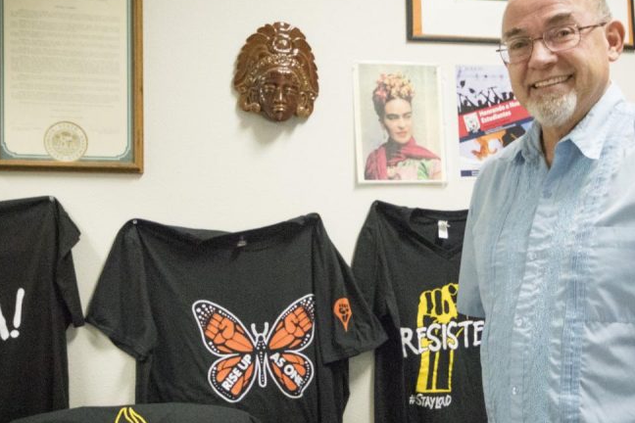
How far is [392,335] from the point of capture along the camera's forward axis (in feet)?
7.06

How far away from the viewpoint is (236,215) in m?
2.14

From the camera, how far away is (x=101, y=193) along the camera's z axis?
2048mm

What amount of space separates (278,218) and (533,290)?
112cm

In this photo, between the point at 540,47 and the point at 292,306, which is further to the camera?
the point at 292,306

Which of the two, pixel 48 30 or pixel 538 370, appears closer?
pixel 538 370

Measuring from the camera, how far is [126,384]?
202cm

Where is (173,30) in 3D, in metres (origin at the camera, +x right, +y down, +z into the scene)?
(-0.42, -0.53, 2.13)

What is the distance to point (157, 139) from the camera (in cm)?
210

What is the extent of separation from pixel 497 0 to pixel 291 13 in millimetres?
696

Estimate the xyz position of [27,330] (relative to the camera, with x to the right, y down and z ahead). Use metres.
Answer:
(-0.78, 0.32, 1.92)

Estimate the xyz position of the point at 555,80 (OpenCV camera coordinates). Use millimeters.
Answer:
(409, -225, 1211)

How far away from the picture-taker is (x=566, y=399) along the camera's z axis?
1.07 meters

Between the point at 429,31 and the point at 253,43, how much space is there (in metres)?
0.58

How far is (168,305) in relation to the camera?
6.60 ft

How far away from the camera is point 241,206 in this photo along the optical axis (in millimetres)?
2144

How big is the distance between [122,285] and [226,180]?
0.43 meters

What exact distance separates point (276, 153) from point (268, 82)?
0.70ft

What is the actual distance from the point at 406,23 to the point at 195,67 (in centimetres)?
69

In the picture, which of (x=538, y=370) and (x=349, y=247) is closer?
(x=538, y=370)

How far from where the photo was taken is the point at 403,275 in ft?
7.21
